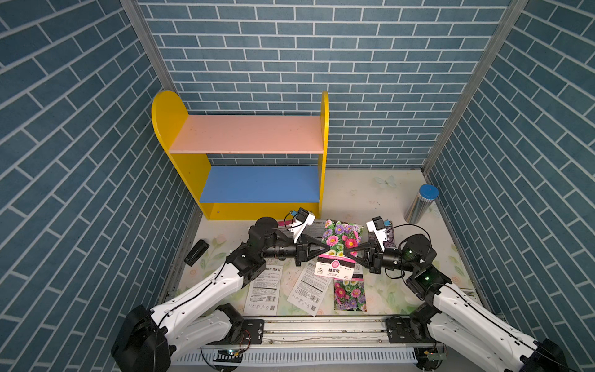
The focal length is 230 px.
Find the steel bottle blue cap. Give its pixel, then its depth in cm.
(422, 201), 90.1 cm
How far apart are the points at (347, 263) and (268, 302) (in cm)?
34.5
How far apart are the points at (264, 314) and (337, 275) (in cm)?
31.8
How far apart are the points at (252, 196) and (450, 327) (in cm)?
76.5
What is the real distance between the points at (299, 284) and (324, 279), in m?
0.095
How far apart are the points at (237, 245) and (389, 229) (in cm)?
62.3
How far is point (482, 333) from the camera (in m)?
0.480
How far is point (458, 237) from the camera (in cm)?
102.7
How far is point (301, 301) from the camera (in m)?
0.813
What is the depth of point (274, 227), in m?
0.571
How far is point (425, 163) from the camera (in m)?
1.246
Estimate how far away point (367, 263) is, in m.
0.641
